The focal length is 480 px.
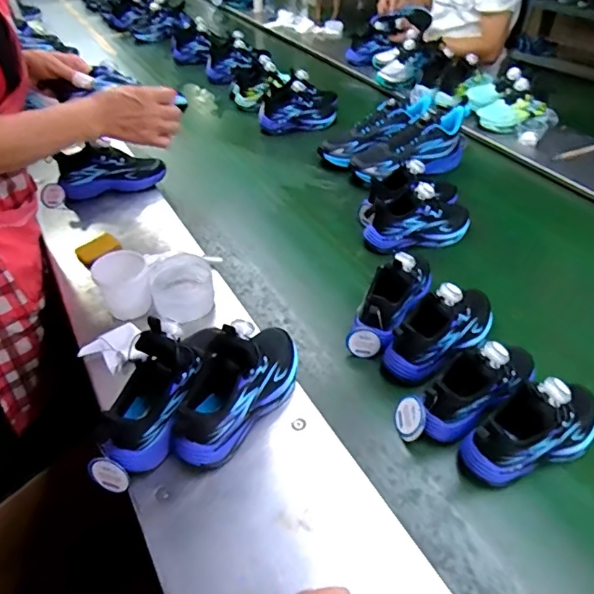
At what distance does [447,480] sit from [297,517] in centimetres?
18.7

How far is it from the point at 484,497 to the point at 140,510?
0.387 m

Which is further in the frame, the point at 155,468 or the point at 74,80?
the point at 74,80

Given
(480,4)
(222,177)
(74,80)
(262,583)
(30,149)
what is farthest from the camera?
(480,4)

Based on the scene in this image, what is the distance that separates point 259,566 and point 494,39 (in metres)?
1.712

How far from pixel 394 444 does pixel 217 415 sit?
231 mm

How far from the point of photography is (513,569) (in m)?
0.495

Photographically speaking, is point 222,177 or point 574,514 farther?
point 222,177

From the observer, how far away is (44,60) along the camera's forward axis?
693mm

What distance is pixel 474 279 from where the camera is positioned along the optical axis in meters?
0.813

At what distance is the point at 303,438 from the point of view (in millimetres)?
581

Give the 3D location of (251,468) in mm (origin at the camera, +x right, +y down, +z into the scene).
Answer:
(-52, 196, 545)

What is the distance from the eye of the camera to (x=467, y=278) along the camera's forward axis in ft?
2.652

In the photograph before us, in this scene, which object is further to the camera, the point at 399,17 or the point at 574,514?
the point at 399,17

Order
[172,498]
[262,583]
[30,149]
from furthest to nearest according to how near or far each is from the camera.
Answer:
[30,149], [172,498], [262,583]

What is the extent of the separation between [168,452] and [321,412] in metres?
0.199

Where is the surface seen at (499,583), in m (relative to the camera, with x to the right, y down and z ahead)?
(0.206, 0.291, 0.484)

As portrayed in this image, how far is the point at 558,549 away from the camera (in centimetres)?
51.0

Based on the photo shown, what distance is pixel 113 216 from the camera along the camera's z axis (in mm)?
944

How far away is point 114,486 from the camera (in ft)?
1.754

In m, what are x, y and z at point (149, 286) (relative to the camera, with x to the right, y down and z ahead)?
(-0.219, -0.016, 0.711)

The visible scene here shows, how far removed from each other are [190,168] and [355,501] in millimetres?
830

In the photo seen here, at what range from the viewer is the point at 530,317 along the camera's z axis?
76.6 centimetres
